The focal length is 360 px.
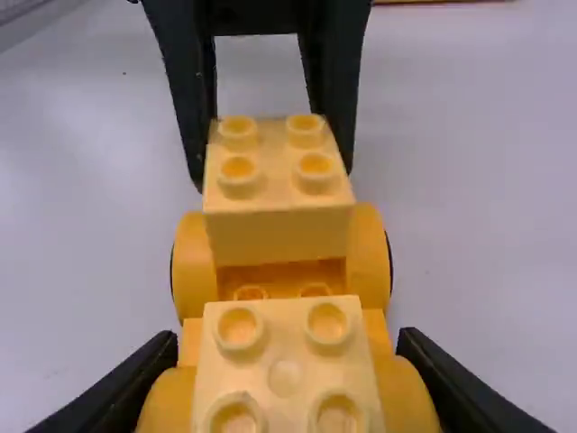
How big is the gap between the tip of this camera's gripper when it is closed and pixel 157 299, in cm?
5.5

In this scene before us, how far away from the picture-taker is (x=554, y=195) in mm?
144

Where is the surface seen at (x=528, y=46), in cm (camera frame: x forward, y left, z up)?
(24.4, -16.7, 12.2)

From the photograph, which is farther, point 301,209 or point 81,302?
point 81,302

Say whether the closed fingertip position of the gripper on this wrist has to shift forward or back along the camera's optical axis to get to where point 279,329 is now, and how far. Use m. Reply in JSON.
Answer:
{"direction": "back", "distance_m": 0.026}

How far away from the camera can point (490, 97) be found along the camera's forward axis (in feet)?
0.656

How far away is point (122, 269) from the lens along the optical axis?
0.436ft

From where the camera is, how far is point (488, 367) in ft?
0.325

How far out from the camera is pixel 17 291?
0.129 metres

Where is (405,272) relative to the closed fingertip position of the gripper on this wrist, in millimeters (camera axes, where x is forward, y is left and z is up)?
(28, -40, 17)

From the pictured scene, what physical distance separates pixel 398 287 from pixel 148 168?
0.131 meters

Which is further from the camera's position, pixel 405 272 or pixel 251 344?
pixel 405 272

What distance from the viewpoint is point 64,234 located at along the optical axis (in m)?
0.148

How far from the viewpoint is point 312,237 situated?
83 millimetres

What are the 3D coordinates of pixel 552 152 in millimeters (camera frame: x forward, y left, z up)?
(163, -122, 32)

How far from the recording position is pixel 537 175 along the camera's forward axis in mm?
153

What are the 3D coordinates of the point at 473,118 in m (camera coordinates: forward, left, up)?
(0.187, -0.098, 0.054)

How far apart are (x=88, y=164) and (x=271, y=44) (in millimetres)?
171

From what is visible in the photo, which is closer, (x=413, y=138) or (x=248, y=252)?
(x=248, y=252)

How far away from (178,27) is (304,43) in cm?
5.9

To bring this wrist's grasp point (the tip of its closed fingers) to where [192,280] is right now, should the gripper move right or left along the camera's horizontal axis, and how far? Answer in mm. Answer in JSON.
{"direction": "left", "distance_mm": 26}

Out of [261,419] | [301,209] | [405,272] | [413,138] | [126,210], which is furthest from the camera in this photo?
[413,138]

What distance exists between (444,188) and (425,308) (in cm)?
6.1

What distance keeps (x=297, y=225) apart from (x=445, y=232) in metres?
0.079

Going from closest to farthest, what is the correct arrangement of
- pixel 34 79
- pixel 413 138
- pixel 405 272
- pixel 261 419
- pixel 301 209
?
1. pixel 261 419
2. pixel 301 209
3. pixel 405 272
4. pixel 413 138
5. pixel 34 79

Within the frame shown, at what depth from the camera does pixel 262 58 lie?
0.260 m
